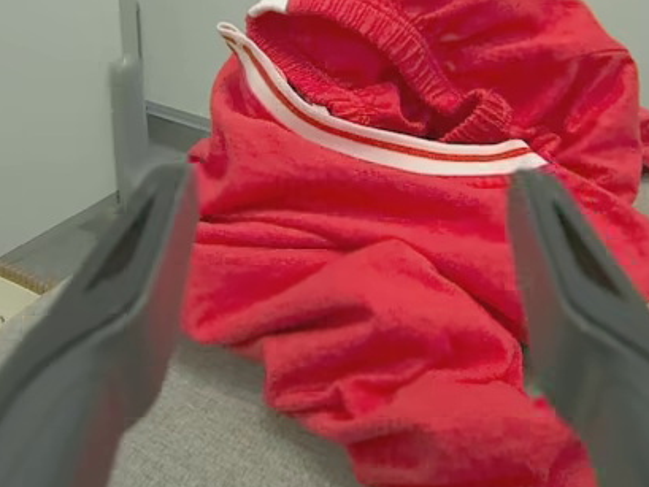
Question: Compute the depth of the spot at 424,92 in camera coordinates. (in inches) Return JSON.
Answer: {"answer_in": 13.5}

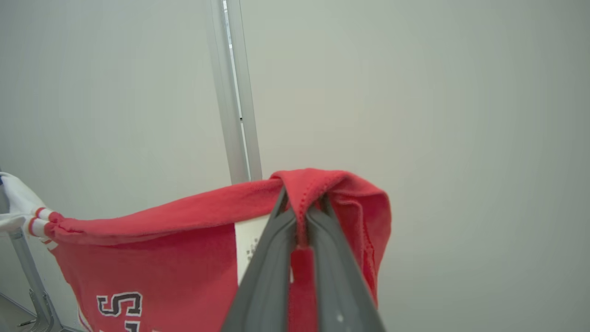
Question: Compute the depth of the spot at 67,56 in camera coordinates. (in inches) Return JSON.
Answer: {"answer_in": 23.2}

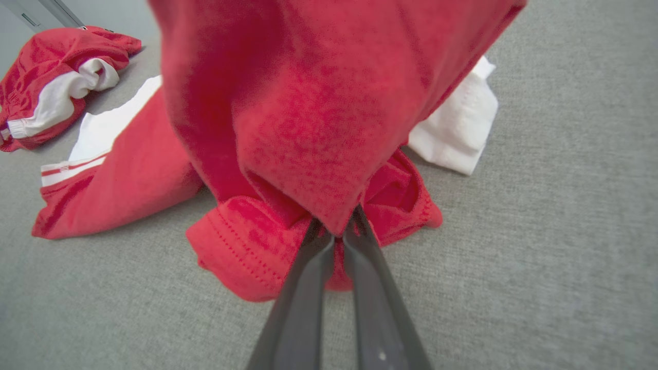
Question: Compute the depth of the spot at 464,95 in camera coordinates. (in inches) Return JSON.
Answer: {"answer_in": 4.5}

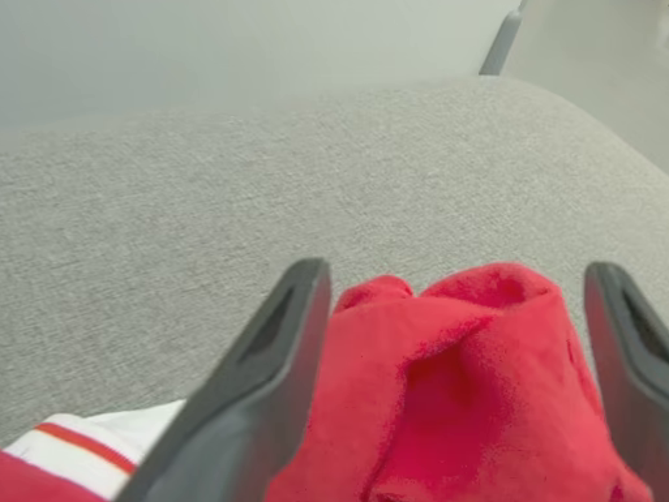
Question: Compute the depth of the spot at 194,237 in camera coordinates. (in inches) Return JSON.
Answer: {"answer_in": 12.0}

